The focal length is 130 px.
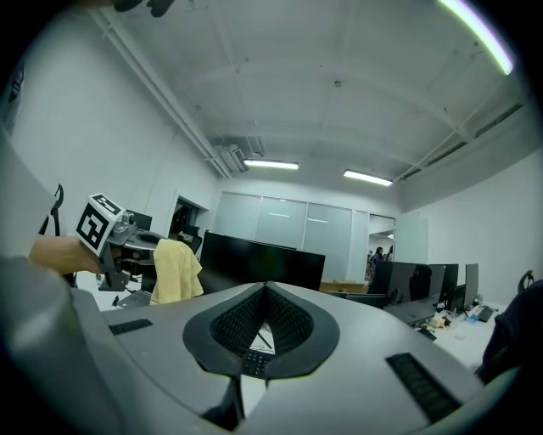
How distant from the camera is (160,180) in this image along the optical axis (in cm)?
182.4

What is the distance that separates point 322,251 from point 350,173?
6.002ft

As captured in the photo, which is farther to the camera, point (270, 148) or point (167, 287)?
point (270, 148)

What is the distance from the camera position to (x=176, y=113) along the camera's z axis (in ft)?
4.640

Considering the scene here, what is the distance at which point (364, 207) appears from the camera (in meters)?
2.932

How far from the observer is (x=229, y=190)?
346.3 cm

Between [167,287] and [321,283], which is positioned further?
[321,283]

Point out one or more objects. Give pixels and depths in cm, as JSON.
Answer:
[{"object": "monitor", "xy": [263, 258], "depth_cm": 57.1}, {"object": "cloth", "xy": [176, 271], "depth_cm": 18.5}]

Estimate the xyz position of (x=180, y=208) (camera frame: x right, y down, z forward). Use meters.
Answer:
(-2.199, -0.237, 2.781)

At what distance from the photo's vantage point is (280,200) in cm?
323.6

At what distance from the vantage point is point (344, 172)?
93.01 inches

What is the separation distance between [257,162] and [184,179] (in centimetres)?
161.0

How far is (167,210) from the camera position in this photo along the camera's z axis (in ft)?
6.838

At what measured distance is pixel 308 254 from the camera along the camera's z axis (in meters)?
0.536

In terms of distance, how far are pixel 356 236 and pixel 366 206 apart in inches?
33.69

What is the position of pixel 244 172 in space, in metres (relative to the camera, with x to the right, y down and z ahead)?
(-0.718, -1.297, 3.524)

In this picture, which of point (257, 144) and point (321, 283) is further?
point (257, 144)

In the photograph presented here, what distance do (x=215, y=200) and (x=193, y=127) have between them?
201.6 cm
